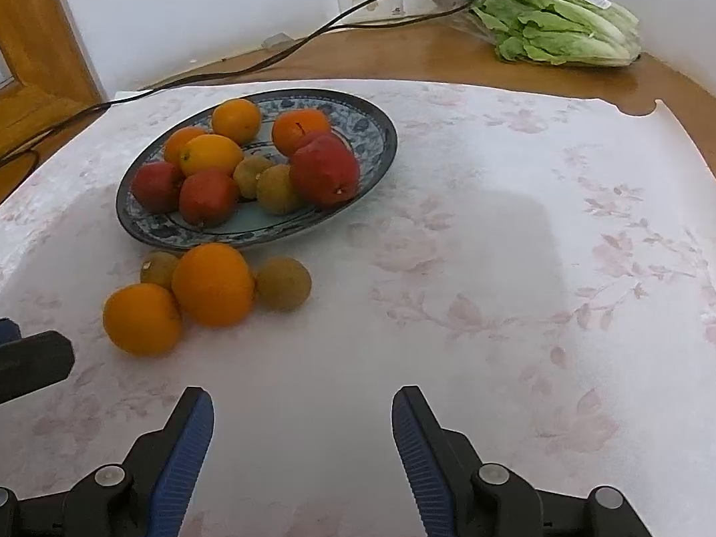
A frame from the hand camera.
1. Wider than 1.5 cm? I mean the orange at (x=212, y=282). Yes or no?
yes
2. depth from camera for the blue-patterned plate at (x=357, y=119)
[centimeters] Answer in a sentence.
The blue-patterned plate at (x=357, y=119) has a depth from the camera of 25.5 cm.
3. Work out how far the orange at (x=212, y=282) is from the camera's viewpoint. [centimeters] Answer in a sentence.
The distance from the camera to the orange at (x=212, y=282) is 16.0 cm.
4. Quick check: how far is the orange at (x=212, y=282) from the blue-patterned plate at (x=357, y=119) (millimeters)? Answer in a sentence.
distance from the orange at (x=212, y=282) to the blue-patterned plate at (x=357, y=119) is roughly 162 mm
